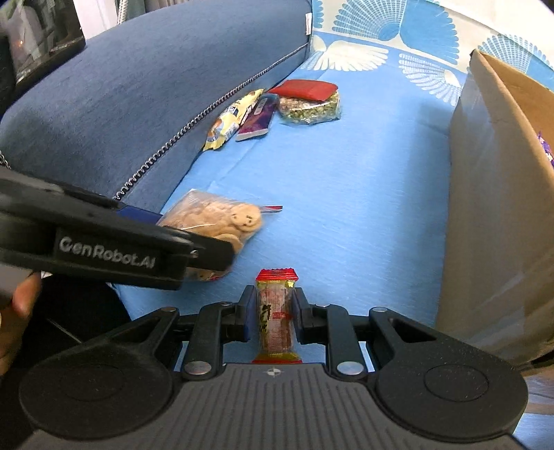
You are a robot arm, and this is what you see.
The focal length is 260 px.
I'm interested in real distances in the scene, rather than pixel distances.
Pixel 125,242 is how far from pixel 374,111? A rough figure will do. Approximately 345 millimeters.
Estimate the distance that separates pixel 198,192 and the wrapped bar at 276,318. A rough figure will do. Somewhere around 108 millimeters.
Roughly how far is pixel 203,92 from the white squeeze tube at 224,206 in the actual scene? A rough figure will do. The camera can't see the white squeeze tube from here.
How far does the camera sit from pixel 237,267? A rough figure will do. It's about 195 millimeters away.
